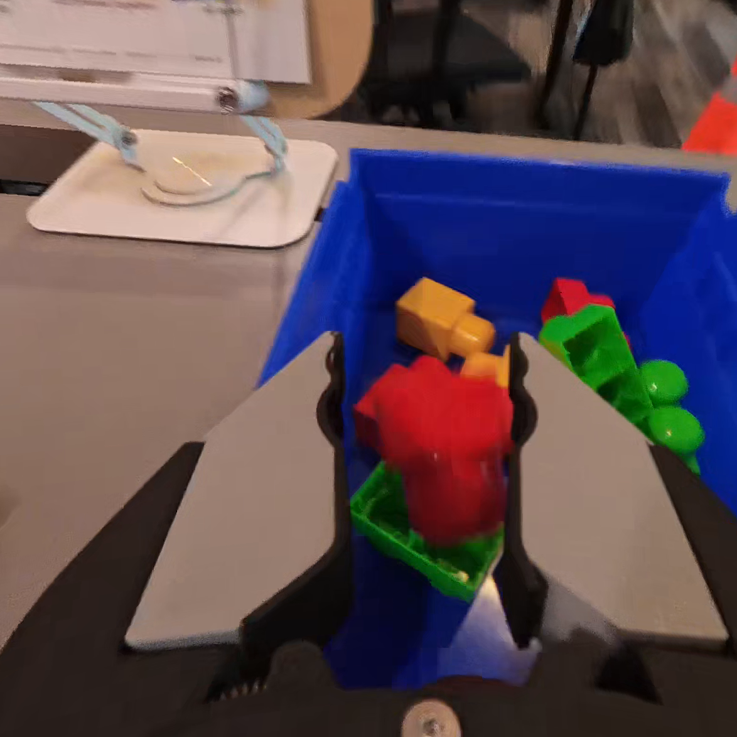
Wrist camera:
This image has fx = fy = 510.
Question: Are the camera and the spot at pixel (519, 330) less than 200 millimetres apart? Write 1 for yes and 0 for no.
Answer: 0

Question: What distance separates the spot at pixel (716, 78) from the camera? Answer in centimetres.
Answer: Estimated at 244.5 centimetres.

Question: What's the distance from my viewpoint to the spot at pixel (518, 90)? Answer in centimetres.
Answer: It's about 239.3 centimetres away.

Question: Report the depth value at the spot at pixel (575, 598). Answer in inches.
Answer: I'd estimate 2.5 inches.

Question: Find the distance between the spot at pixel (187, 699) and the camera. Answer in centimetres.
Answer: The camera is 5.7 centimetres from the spot at pixel (187, 699).

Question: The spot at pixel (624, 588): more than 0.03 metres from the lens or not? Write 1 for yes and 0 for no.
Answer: 1

